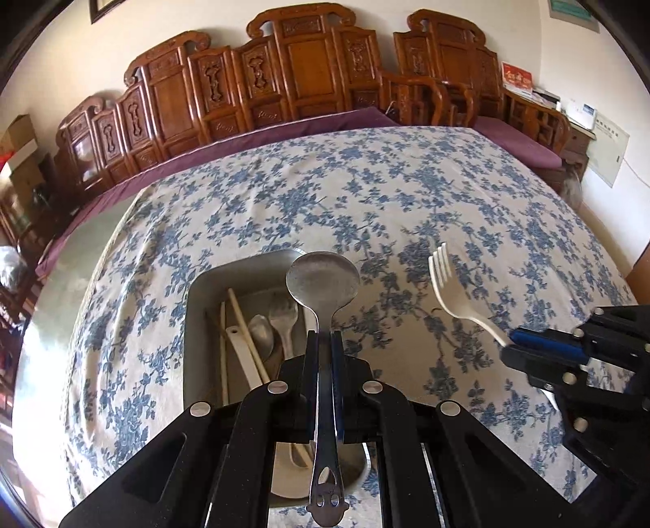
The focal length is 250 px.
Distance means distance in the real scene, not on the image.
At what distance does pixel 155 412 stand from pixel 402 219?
1.254 ft

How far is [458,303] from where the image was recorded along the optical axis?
0.454ft

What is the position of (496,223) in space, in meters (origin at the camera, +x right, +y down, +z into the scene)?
(0.256, -0.079, 0.303)

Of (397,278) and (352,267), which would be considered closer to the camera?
(352,267)

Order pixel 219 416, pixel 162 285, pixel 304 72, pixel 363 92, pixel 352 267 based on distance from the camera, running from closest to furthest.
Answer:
pixel 219 416, pixel 352 267, pixel 162 285, pixel 304 72, pixel 363 92

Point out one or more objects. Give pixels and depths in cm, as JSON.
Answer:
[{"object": "tray", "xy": [195, 325], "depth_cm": 20.6}]

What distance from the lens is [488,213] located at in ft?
1.04

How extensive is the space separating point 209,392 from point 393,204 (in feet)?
1.06

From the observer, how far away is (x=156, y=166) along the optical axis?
98.1 cm

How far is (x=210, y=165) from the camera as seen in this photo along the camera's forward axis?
53.3 centimetres

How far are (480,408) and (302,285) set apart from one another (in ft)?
0.61

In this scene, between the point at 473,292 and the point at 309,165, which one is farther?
the point at 309,165

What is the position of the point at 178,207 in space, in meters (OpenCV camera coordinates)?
(-0.293, -0.138, 0.425)

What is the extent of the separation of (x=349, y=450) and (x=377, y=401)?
0.445 ft

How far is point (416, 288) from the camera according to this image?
0.25 meters

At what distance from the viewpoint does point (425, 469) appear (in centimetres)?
4.4

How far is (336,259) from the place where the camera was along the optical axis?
15.6 cm

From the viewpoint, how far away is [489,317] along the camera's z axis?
219 millimetres
